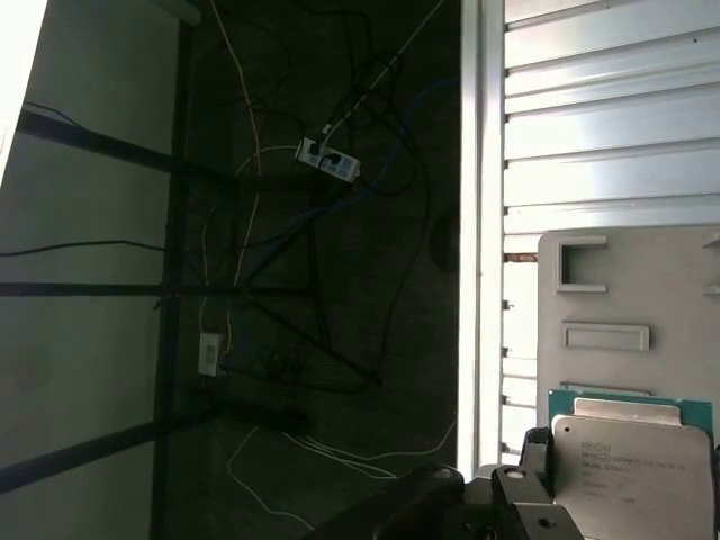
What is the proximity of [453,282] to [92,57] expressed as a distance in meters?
1.211

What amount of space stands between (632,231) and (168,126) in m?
1.550

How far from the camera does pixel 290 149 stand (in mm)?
1383

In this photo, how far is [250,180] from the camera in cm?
146.1

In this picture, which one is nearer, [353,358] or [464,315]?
[464,315]

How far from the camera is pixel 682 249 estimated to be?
287 mm

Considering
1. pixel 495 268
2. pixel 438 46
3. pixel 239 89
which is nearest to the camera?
pixel 495 268

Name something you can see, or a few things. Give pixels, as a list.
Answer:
- cpu (636, 462)

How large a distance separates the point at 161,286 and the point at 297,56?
87.1 centimetres

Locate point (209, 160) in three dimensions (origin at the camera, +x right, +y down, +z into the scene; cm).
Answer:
(-51.4, -41.1, 154.5)

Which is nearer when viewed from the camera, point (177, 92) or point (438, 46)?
point (438, 46)

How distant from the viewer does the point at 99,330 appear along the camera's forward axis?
133.0 cm

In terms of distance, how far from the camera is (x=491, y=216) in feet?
1.144

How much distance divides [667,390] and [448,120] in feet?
3.261

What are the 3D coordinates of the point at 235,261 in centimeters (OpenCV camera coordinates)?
(-40.7, -5.7, 148.5)

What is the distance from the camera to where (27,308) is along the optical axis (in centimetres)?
114.2

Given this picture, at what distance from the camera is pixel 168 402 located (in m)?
1.541

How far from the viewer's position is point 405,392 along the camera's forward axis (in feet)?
3.866
